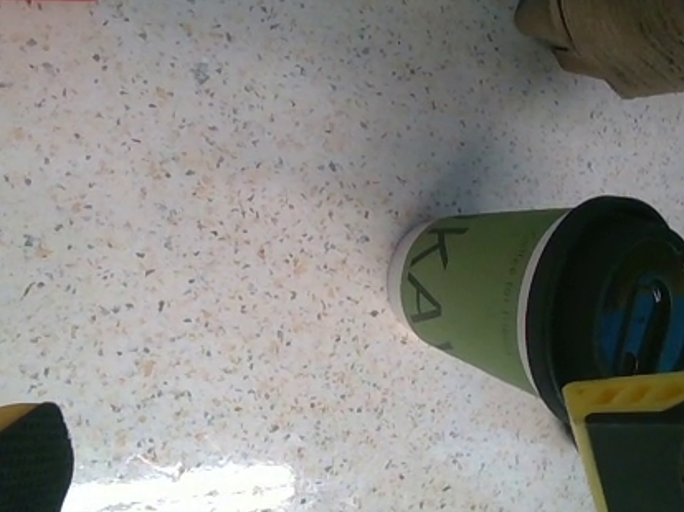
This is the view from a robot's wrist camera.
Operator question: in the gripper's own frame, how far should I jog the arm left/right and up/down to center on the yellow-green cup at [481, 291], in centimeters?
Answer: right by 4.1 centimeters; down by 7.2 centimeters
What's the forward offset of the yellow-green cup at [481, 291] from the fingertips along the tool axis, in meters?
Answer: approximately 0.142 meters
